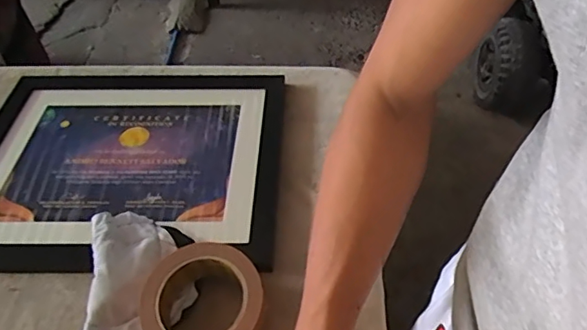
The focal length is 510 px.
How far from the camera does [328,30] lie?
7.511 feet

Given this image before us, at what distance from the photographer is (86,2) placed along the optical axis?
8.323 feet

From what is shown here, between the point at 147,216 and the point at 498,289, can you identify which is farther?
the point at 147,216

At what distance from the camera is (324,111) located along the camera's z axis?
71.8 centimetres

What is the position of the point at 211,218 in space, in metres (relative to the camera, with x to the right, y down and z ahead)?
(-0.092, 0.060, 0.593)

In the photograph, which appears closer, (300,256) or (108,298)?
(108,298)

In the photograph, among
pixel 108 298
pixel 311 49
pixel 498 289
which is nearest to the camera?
pixel 498 289

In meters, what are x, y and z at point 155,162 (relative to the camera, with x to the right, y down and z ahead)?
(-0.175, -0.004, 0.657)

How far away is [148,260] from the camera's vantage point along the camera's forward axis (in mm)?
537

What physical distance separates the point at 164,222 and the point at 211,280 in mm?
87

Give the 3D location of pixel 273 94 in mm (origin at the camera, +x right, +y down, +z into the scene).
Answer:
(-28, -102, 730)

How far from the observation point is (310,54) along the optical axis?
7.445 ft

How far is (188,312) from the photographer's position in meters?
0.528

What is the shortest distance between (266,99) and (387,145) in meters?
0.362

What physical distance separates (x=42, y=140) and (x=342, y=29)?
1796 millimetres

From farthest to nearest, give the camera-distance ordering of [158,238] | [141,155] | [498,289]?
[141,155], [158,238], [498,289]

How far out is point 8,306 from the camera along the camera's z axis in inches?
21.48

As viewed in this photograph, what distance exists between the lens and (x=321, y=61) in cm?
223.3

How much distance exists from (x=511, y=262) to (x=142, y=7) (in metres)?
2.451

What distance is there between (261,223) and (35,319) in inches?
9.61

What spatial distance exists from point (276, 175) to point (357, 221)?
0.270 metres

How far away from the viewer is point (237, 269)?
1.586 feet

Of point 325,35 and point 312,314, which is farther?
point 325,35
